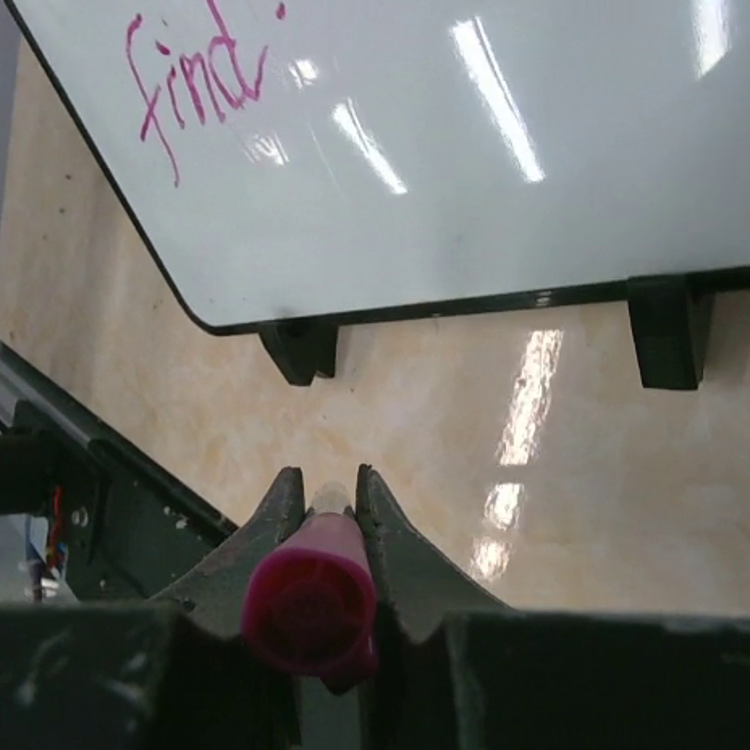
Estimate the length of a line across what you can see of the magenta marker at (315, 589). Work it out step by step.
Physical size ≈ 1.4 cm
Edge pixels: (248, 591), (374, 588)
Apparent size = √((374 − 248)² + (591 − 588)²) = 126 px
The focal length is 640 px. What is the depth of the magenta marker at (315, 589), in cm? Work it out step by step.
Distance from the camera = focal length × physical size ÷ apparent size = 640 × 1.4 ÷ 126 = 7.1 cm
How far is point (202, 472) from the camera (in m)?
0.354
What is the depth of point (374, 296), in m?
0.219
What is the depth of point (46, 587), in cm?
50.9
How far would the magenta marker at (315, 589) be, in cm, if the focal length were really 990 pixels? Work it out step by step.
Distance from the camera = focal length × physical size ÷ apparent size = 990 × 1.4 ÷ 126 = 11.0 cm
